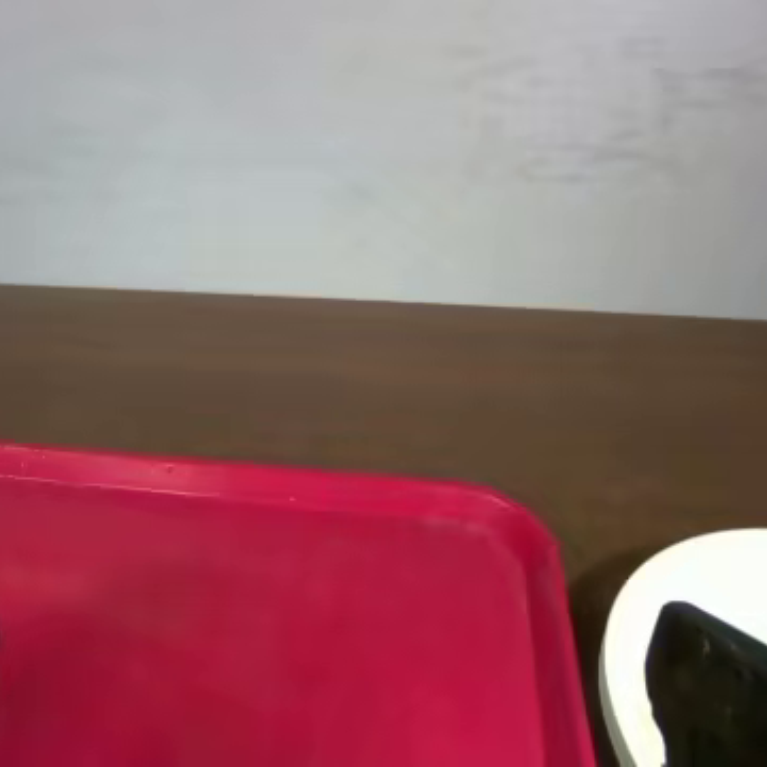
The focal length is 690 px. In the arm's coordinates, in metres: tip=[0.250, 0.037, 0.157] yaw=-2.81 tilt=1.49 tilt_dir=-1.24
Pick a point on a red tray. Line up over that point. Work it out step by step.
Red tray: at (263, 616)
Going straight down, the gripper lands: below the image
Gap right in the image ~ -0.028 m
Gap up in the image ~ 0.151 m
Image right, in the arm's axes = (cos(yaw), sin(yaw)) = (cos(-2.81), sin(-2.81)) = (-0.946, -0.326)
Image up, in the arm's axes = (-sin(yaw), cos(yaw)) = (0.326, -0.946)
Move = gap right * image right + gap up * image up = -0.028 * (-0.946, -0.326) + 0.151 * (0.326, -0.946) = (0.076, -0.134) m
Goal = tip + move = (0.250, 0.037) + (0.076, -0.134) = (0.326, -0.097) m
Length of the move = sqrt(0.076**2 + (-0.134)**2) = 0.154 m
Lined up already (within 0.02 m)? 0.154 >= 0.02, so no
